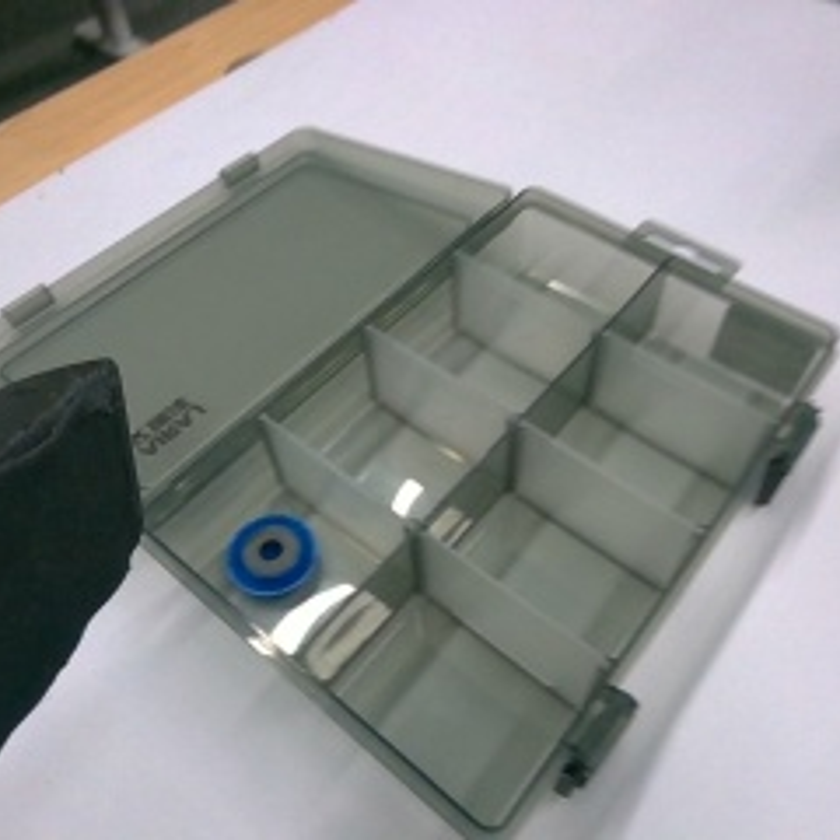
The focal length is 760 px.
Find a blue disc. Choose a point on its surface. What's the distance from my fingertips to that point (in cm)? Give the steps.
Where the fingertips would meet: at (482, 387), depth ≈ 10.8 cm
Blue disc: at (271, 551), depth ≈ 25.0 cm
Forward = object depth - fingertip depth = 25.0 - 10.8 = 14.2 cm
Right of the fingertips ≈ -6.3 cm
Down from the fingertips ≈ 4.8 cm
Total distance = sqrt(forward^2 + right^2 + down^2) = sqrt(14.2^2 + (-6.3)^2 + 4.8^2) = 16.3 cm
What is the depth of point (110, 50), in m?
1.634
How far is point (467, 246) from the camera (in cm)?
29.1
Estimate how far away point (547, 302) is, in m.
0.268
